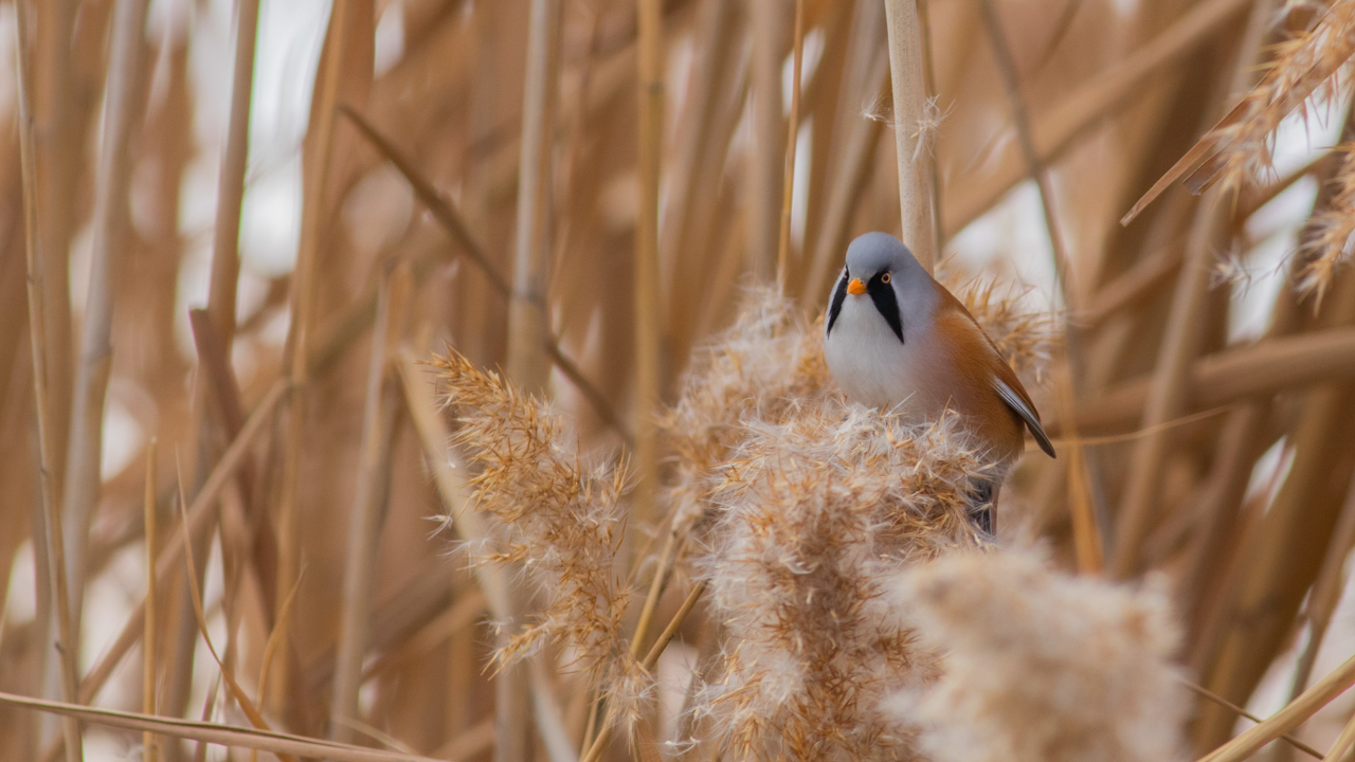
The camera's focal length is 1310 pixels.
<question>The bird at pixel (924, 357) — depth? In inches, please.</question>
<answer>Approximately 15.6 in.</answer>
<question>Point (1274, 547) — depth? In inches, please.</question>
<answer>Approximately 19.2 in.</answer>
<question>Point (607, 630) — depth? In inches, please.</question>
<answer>Approximately 12.5 in.</answer>
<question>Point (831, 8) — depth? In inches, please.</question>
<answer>Approximately 19.5 in.</answer>
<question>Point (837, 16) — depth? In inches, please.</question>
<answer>Approximately 19.3 in.</answer>
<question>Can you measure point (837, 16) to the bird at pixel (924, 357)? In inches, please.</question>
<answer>Approximately 6.3 in.</answer>
